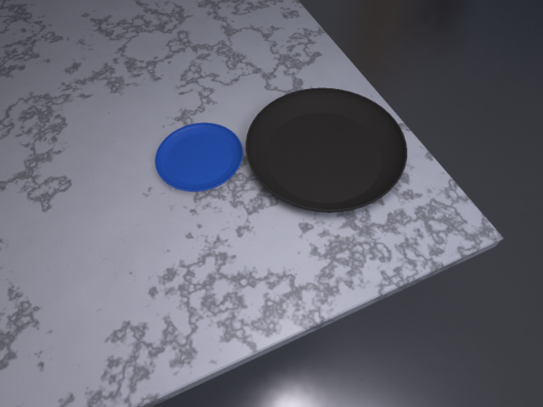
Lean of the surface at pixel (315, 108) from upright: 62 degrees
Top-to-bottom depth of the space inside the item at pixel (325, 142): 2.6 centimeters
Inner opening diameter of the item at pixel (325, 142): 22.9 centimeters
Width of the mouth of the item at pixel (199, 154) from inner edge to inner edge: 12.8 centimeters
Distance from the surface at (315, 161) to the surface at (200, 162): 17.3 centimeters
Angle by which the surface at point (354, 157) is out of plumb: 90 degrees
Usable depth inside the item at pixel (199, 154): 0.7 centimeters
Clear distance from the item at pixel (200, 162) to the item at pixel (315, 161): 1.3 centimeters
